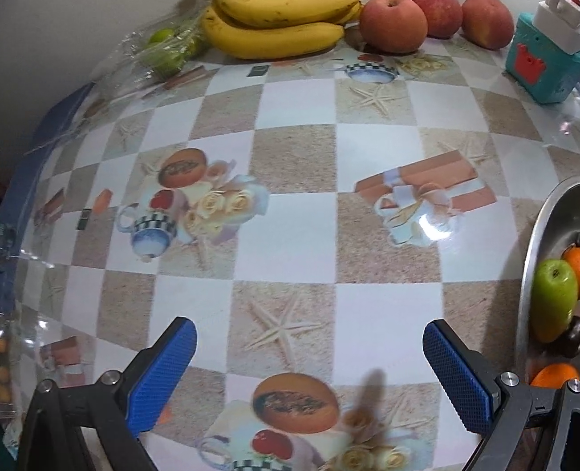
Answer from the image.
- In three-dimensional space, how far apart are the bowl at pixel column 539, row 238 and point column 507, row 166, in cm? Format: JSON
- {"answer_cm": 8.1}
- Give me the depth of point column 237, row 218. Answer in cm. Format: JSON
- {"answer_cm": 19.4}
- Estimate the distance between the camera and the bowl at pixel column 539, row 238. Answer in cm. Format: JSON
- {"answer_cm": 11.3}
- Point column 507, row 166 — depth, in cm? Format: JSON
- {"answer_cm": 16.3}
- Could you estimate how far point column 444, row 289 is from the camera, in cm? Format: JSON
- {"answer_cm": 14.8}
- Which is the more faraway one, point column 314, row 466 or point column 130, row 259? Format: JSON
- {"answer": "point column 130, row 259"}
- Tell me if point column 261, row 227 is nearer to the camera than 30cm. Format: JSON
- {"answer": true}
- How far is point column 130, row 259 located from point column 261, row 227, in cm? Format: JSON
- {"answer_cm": 12.0}
